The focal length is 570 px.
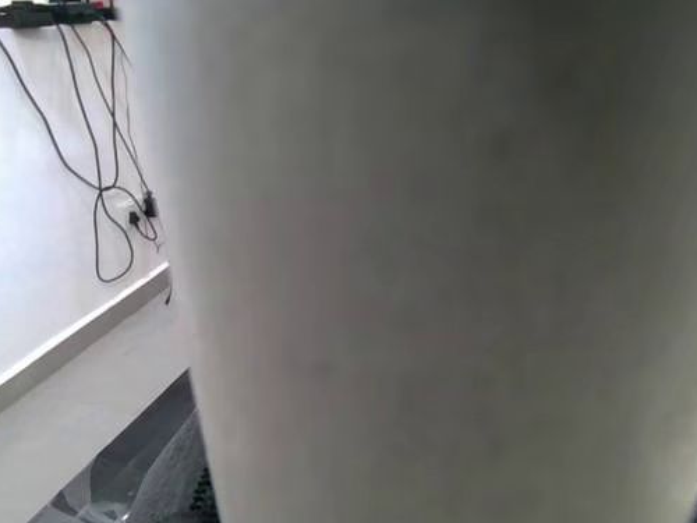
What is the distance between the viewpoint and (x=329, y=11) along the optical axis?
0.125 feet

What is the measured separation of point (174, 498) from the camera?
6.7 cm

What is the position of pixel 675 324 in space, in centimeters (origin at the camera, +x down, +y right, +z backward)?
(0.5, 2.7, -4.5)

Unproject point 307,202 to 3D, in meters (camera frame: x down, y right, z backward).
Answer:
(-0.004, -0.003, -0.043)

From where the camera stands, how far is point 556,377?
0.046 m

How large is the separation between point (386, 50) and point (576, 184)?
16mm

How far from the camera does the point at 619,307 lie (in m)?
0.044

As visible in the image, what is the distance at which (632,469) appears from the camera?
5.2 centimetres

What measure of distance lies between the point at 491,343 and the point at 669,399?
1.9cm

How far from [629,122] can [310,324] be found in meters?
0.028

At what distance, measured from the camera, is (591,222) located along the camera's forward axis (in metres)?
0.041

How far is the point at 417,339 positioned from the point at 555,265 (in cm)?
1.2

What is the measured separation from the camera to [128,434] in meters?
0.258

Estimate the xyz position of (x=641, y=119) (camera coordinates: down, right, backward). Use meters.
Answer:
(-0.010, 0.020, -0.039)

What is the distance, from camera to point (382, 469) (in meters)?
0.051

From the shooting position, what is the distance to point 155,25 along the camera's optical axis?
1.69 inches

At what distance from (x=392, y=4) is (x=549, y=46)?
11 millimetres
